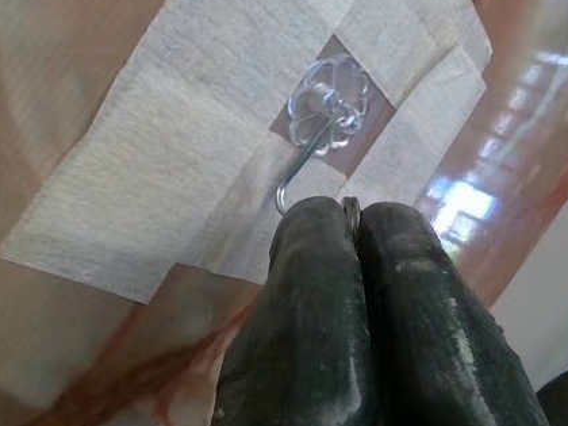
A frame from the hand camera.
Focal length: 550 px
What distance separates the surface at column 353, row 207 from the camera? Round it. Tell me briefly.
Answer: The depth is 4 inches.
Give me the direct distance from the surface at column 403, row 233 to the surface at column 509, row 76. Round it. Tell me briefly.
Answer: Around 5 inches, point to point.
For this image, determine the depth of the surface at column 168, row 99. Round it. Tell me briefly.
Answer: Somewhere near 4 inches.
